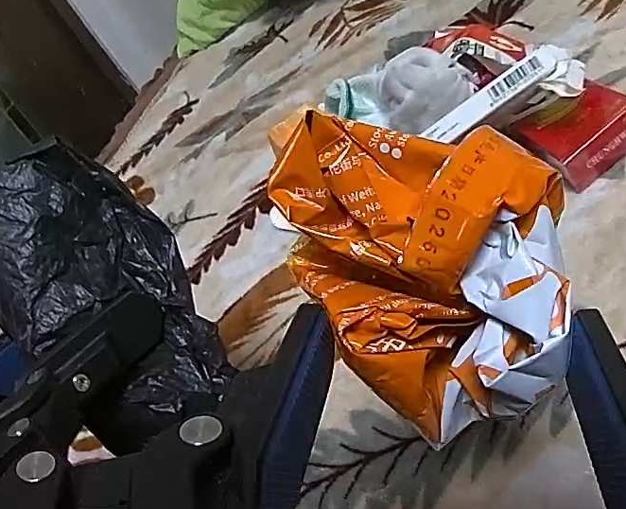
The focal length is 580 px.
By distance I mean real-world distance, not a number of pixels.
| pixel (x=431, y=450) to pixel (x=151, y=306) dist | 5.0 in. |
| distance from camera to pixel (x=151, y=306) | 7.0 in. |
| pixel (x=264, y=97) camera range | 23.9 in. |
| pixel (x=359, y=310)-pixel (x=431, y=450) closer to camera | Pixel (x=359, y=310). |
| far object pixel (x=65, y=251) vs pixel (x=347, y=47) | Pixel (x=347, y=47). |
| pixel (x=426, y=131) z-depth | 11.9 in. |
